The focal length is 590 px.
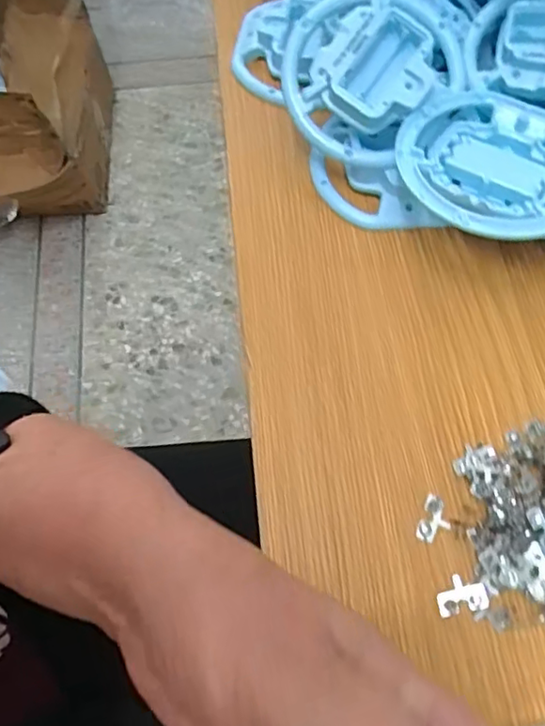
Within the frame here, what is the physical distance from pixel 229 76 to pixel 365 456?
11.04 inches

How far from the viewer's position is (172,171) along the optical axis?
140.8 cm

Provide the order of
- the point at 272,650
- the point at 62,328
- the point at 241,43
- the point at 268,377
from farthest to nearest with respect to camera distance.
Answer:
the point at 62,328
the point at 241,43
the point at 268,377
the point at 272,650

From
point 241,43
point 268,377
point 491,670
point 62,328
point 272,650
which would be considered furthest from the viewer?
point 62,328

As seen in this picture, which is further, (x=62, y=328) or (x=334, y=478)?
(x=62, y=328)

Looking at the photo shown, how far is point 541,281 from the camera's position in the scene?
1.069 feet

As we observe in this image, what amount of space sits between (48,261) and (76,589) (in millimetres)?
1185

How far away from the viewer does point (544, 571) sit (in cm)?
25.6

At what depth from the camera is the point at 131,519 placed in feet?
0.701

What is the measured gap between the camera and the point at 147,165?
4.657ft

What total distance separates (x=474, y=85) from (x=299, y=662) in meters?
0.312

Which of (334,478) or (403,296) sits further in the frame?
(403,296)

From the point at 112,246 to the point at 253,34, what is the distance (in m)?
0.951

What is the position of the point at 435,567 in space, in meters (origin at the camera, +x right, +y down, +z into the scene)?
(0.074, 0.092, 0.267)

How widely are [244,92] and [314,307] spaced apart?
0.175m

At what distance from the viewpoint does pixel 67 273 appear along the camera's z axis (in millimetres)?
1286

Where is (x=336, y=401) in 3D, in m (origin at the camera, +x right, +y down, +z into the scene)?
(0.033, 0.019, 0.299)

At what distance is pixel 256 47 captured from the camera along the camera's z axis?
1.303 feet

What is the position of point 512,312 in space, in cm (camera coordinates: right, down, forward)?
(13.3, -2.8, 31.8)

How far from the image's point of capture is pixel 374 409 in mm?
296

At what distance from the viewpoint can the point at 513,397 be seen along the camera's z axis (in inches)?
11.72

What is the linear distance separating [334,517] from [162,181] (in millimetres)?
1254

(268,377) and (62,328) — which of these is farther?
(62,328)
